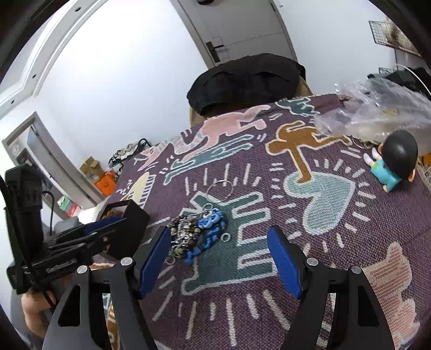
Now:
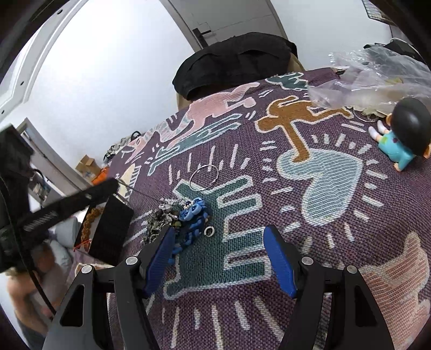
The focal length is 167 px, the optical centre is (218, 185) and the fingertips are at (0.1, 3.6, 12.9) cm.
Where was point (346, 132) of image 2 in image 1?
[343, 157]
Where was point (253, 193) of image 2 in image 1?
[263, 207]
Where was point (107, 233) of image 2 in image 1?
[124, 235]
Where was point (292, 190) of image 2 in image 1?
[296, 206]
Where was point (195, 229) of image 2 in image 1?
[213, 235]
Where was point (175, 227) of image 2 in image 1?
[194, 233]
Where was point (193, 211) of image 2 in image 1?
[212, 220]
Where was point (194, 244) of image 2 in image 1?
[211, 248]
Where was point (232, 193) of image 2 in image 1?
[245, 206]
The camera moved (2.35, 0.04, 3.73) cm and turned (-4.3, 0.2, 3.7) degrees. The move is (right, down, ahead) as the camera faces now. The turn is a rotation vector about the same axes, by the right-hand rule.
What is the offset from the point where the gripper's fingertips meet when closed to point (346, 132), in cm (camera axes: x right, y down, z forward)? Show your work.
In image 1: (343, 157)
Lens distortion: too large to triangulate
Depth by eye ~ 17.7 cm
Right of the camera ~ 18.3 cm
Down from the camera ~ -7.6 cm
Offset = (right, down, depth) - fingertips = (18.3, -7.6, 17.7) - (0.1, 3.6, 12.9) = (18.2, -11.2, 4.8) cm
Between the fingers? no
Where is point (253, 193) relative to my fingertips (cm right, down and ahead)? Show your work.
In image 1: (263, 207)
Lens distortion: too large to triangulate
Depth by eye ~ 19.2 cm
Right of the camera = (x - centre x) * depth / focal length = (253 - 218) * 19.2 / 167 = 4.0 cm
Down from the camera = (y - centre y) * depth / focal length = (193 - 185) * 19.2 / 167 = 0.9 cm
Offset = (right, down, depth) - fingertips = (4.0, 0.9, 19.2) - (0.1, 3.6, 12.9) = (3.9, -2.7, 6.3) cm
Between the fingers? no
